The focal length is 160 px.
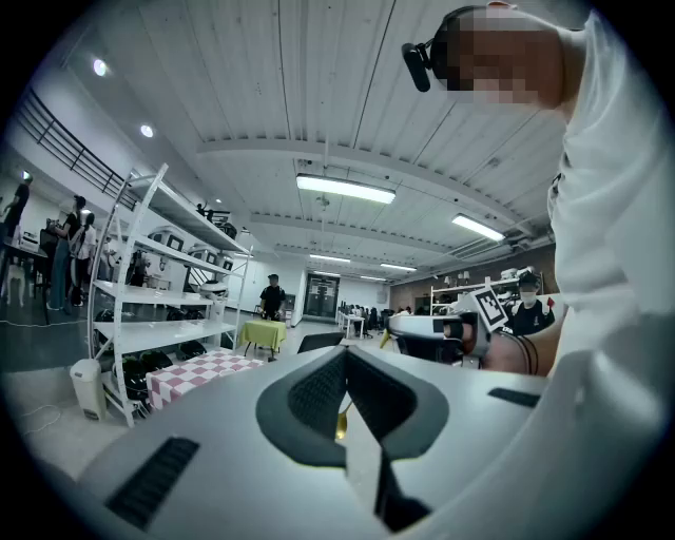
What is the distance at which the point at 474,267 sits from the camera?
11.222 ft

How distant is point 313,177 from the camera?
64.35 inches

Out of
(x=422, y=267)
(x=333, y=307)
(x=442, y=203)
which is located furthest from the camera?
(x=333, y=307)

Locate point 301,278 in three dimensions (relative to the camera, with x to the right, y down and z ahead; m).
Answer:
(-1.341, 0.362, 5.424)

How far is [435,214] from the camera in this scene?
8.245 feet

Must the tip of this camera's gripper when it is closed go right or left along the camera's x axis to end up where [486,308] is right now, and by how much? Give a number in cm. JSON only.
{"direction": "right", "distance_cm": 21.2}

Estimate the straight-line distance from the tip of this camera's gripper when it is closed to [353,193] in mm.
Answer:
1956

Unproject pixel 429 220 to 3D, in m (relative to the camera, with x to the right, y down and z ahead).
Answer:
(1.704, -0.904, 2.723)

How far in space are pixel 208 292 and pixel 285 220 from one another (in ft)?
7.105

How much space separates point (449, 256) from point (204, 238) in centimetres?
547.0

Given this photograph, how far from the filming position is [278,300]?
10.721 ft

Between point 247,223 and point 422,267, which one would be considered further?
point 422,267

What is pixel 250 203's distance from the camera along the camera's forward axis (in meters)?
2.829

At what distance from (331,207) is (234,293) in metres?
5.143

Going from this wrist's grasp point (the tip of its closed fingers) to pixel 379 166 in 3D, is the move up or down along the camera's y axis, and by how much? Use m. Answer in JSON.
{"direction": "up", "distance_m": 1.164}

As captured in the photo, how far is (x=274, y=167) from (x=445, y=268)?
15.778 ft

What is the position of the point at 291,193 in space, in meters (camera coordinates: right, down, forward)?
(-0.815, -1.274, 2.493)

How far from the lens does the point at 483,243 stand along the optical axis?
2.757m

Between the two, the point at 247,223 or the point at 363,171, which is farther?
the point at 247,223

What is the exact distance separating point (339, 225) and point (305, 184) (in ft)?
5.663

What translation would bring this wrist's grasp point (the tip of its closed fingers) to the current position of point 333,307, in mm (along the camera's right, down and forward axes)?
(-223, 1356, 5542)

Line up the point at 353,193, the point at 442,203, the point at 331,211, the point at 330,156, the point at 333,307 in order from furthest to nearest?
the point at 333,307 > the point at 331,211 > the point at 442,203 > the point at 353,193 > the point at 330,156

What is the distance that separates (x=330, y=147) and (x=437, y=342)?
1.956 meters

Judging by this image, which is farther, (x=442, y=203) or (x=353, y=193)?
(x=442, y=203)

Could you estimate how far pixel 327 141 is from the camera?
1286 millimetres

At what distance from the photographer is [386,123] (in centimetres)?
120.0

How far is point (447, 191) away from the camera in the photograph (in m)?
1.658
